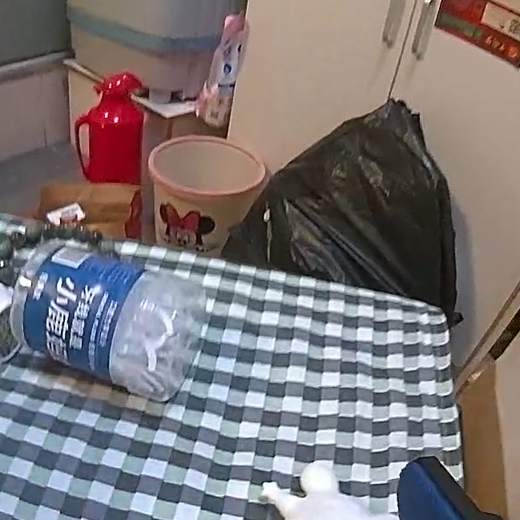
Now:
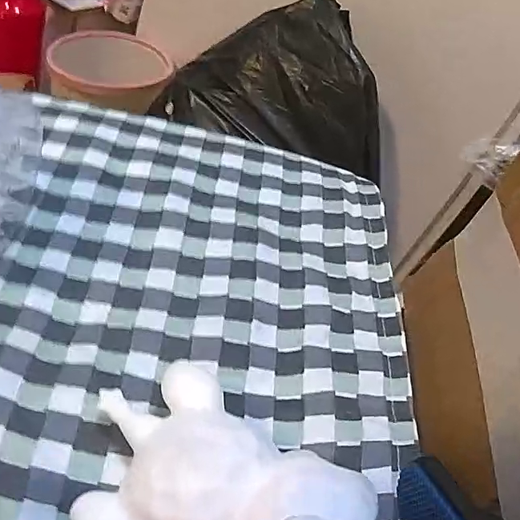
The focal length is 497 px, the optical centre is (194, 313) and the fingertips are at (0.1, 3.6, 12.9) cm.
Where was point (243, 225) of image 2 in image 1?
[346, 360]
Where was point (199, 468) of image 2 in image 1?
out of view
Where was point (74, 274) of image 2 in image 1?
[232, 402]
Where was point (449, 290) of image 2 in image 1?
[489, 401]
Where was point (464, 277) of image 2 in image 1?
[498, 392]
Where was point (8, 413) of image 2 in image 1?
[200, 498]
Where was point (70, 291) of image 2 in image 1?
[231, 414]
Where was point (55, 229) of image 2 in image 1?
[215, 368]
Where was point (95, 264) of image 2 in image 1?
[246, 395]
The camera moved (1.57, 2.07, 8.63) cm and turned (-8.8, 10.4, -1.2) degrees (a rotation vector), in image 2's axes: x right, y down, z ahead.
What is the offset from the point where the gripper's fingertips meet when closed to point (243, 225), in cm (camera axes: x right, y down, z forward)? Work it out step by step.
Match in image 1: (346, 360)
Lens distortion: small
Without the rotation = (346, 360) rotated by (8.8, -10.4, 1.2) degrees = (251, 285)
Parallax in y = 285 - 225 = 60 px
Pixels from centre = 285 - 313 = -28 px
Depth = (focal length * move down - pixels from centre * move ahead) / parallax = (497 * 2.07 - (-28) * 8.63) / 60 = (1028.79 - (-241.64)) / 60 = 1270.43 / 60 = 21.2 cm
Right of the camera = (x - centre x) * depth / focal length = (243 - 194) * 21.2 / 497 = 2.1 cm
Down from the camera = (y - centre y) * depth / focal length = (225 - 313) * 21.2 / 497 = -3.8 cm
From the fingertips = (right, down, depth) - fingertips = (2.1, -3.8, 21.2) - (0.1, 3.6, 12.9) = (2.0, -7.4, 8.3) cm
Between the fingers? no
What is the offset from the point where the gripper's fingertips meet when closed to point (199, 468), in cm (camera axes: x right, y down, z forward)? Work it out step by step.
Match in image 1: out of view, so can't triangulate
Depth: about 10.9 cm
Right of the camera = (x - centre x) * depth / focal length = (199 - 194) * 10.9 / 497 = 0.1 cm
Down from the camera = (y - centre y) * depth / focal length = (468 - 313) * 10.9 / 497 = 3.4 cm
From the fingertips = (right, down, depth) - fingertips = (0.1, 3.4, 10.9) - (0.1, 3.6, 12.9) = (0.0, -0.2, -2.0) cm
Between the fingers? yes
